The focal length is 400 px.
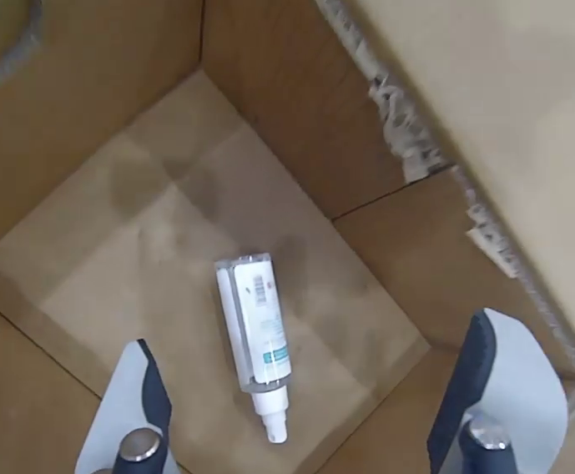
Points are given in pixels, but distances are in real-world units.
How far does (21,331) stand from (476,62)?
0.311m

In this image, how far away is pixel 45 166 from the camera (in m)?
0.251

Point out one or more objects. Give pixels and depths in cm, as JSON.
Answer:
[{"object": "white spray bottle", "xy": [259, 342], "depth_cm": 27.2}, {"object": "box floor", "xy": [135, 223], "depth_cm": 29.9}]

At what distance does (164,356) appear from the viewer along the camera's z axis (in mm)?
295

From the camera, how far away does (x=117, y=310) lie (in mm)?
290

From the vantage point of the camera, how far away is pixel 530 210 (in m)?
0.191

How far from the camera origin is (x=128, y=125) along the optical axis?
0.976ft

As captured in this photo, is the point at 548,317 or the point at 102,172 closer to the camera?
the point at 548,317

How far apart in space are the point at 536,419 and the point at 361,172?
0.597 feet

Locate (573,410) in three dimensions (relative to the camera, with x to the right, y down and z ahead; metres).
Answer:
(0.159, 0.096, 0.197)

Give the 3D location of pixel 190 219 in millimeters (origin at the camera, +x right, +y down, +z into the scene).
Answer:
(-73, -8, 307)

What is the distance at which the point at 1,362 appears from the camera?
22.1cm

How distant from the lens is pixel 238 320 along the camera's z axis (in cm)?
27.6

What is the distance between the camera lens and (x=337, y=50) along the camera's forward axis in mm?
191

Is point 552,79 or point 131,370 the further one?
point 552,79

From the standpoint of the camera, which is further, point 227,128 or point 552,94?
point 227,128

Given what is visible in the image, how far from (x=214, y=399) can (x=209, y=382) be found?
14mm

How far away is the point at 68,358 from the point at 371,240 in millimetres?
226
